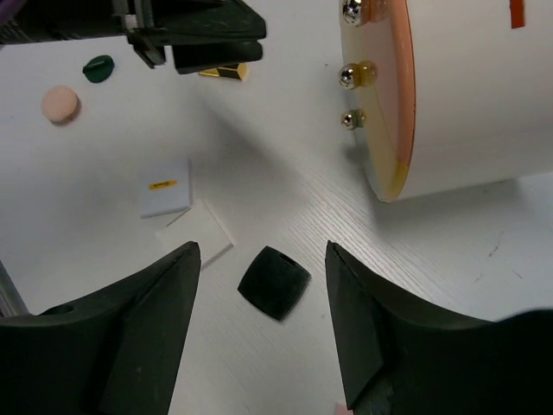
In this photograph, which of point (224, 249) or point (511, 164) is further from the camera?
point (224, 249)

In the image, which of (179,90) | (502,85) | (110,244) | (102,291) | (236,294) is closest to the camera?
(102,291)

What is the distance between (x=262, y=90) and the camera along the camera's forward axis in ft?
1.59

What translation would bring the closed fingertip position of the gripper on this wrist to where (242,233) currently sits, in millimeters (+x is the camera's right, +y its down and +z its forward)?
(-37, 10, 278)

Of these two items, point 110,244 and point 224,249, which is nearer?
point 224,249

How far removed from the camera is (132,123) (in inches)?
20.22

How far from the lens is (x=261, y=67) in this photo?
0.50 metres

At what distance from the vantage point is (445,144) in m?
0.22

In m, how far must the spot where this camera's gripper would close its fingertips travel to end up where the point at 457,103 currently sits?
0.15

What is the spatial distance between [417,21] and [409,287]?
27.5cm

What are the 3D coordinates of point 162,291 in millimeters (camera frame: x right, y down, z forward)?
(-34, 23, 100)

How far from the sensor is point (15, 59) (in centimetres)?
60.9

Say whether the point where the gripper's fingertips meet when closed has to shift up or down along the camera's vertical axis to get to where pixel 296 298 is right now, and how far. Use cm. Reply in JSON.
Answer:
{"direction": "down", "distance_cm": 7.9}

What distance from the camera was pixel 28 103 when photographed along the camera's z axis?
571 mm

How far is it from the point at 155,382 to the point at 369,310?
6.4cm

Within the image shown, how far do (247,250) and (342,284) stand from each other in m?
0.31

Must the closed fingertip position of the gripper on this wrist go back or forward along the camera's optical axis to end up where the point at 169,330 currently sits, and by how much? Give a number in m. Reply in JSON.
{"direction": "back", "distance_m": 0.041}

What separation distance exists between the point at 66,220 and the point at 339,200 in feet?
1.28

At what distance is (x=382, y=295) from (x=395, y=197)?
0.22 m

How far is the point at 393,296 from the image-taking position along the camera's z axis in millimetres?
89

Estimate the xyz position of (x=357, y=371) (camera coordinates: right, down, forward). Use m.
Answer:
(0.023, 0.045, 0.094)

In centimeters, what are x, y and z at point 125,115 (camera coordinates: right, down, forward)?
(-23.4, -15.0, 52.1)

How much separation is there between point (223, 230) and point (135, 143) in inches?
7.95

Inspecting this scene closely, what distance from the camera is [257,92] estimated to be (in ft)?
1.59

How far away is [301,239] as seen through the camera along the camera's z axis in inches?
16.18

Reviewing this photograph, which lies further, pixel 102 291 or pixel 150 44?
pixel 150 44

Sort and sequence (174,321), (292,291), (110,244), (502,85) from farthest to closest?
(110,244), (292,291), (502,85), (174,321)
